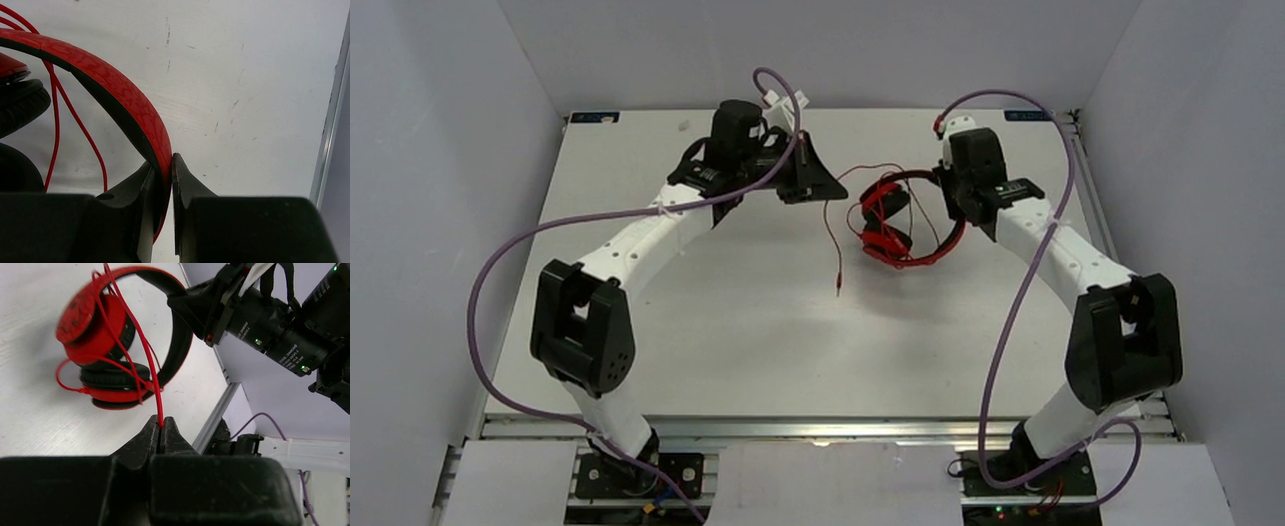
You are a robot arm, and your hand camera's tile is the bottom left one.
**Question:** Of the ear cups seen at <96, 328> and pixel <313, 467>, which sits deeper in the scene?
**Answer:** pixel <313, 467>

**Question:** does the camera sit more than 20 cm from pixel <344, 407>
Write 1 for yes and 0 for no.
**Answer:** 1

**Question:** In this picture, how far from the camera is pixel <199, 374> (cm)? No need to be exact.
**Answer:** 60 cm

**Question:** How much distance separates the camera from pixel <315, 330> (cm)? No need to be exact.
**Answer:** 21 cm

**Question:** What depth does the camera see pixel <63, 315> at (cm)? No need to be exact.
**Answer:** 23 cm

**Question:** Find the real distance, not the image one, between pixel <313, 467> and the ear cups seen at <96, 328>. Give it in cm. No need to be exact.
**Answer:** 49 cm

